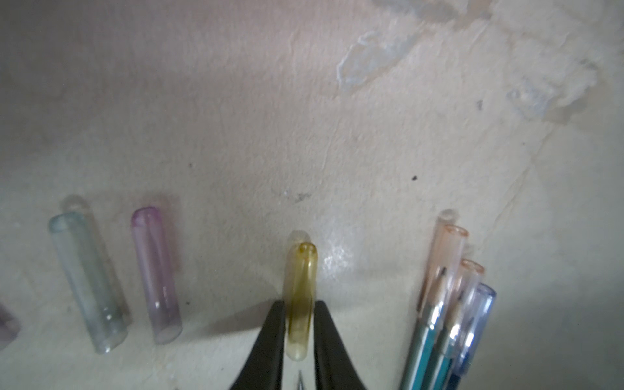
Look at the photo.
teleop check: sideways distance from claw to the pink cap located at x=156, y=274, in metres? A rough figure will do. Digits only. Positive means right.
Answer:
-0.05
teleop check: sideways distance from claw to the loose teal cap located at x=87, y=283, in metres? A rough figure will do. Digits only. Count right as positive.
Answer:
-0.08
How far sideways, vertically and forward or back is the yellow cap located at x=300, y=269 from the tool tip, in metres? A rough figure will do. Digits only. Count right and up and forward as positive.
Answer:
0.00, 0.02, 0.00
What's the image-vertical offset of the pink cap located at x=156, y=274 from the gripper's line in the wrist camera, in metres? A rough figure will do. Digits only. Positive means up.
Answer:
0.03
